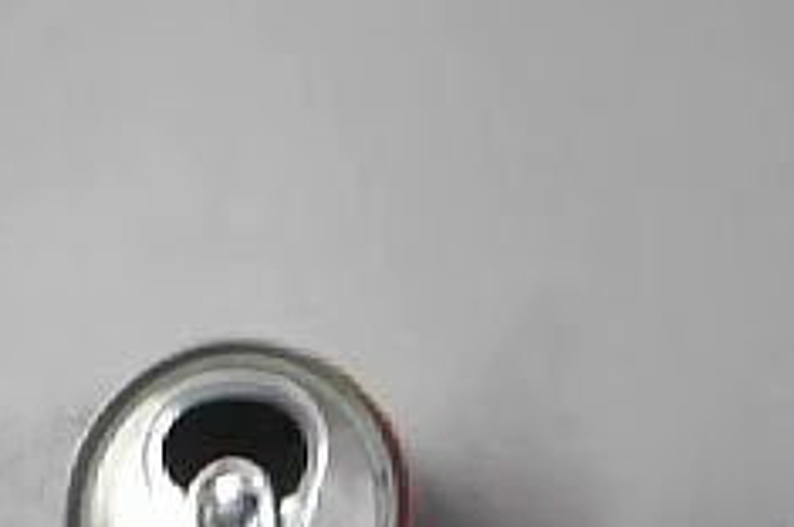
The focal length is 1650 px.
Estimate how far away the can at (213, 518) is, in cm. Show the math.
Physical size ≈ 5.4 cm
Endpoints: (69, 518), (413, 518)
Size in pixels = 413 - 69 = 344 px
Depth = focal length × physical size / size in pixels = 1650 × 5.4 / 344 = 25.9 cm
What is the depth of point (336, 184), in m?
0.414
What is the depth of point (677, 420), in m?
0.394
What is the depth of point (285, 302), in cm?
40.6
